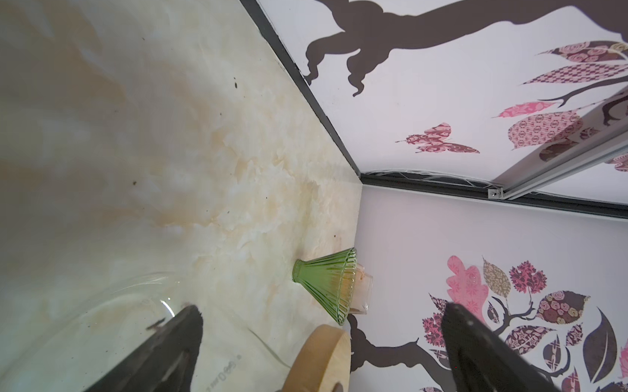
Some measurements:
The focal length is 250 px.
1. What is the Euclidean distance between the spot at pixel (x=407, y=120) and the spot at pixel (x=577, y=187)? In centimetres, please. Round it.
50 cm
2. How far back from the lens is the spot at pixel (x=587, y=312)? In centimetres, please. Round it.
65 cm
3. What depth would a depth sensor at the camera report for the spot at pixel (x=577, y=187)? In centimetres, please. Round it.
60 cm
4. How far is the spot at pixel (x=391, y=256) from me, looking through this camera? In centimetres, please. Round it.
83 cm
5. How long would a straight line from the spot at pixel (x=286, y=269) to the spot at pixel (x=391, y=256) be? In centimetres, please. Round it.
57 cm
